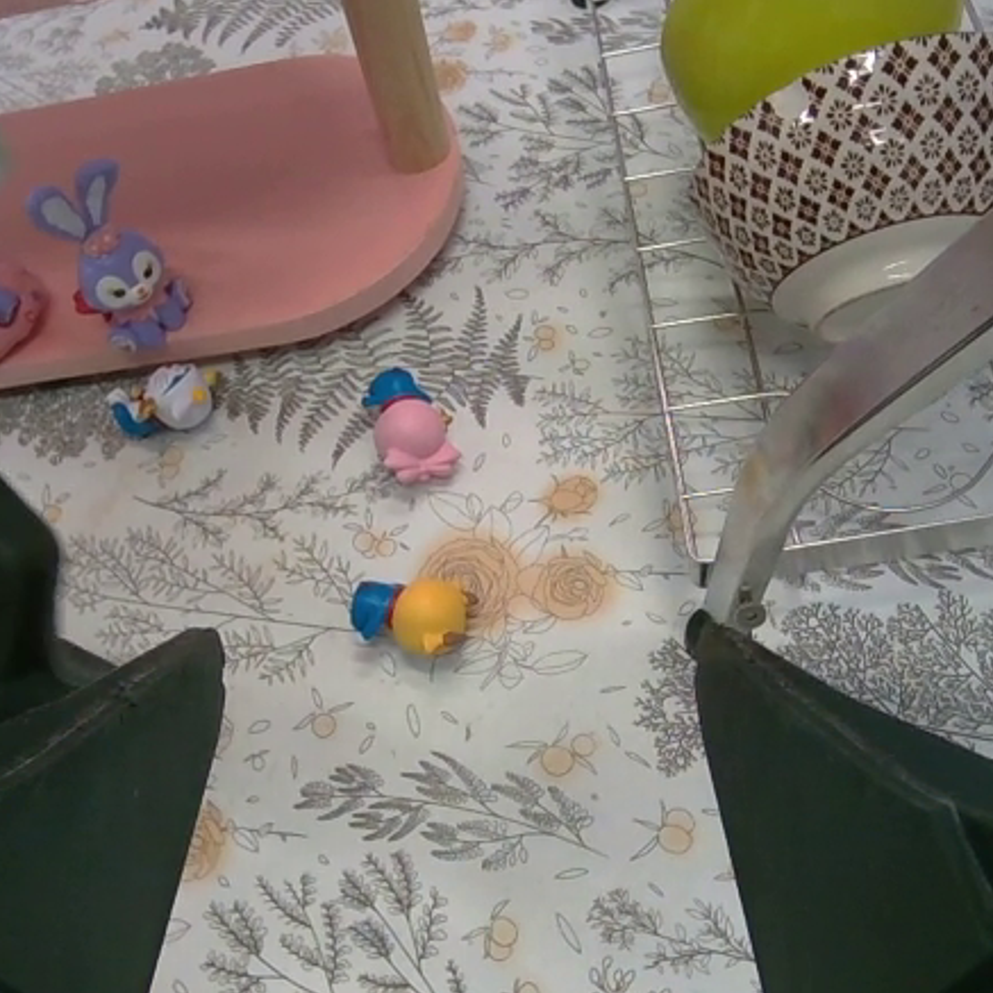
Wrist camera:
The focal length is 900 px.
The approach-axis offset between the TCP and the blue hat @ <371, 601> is 0.114 meters.
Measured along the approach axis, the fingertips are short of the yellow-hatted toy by 0.105 meters.
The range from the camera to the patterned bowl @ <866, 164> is 0.264 meters.
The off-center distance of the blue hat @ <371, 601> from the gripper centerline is 0.035 meters to the left.
